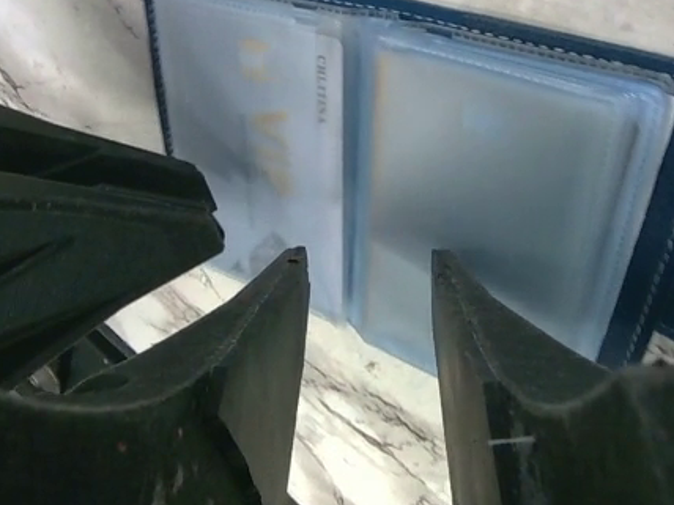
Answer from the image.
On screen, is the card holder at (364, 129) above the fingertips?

yes

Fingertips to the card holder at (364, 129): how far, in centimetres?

3.2 centimetres

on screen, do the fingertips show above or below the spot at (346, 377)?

above

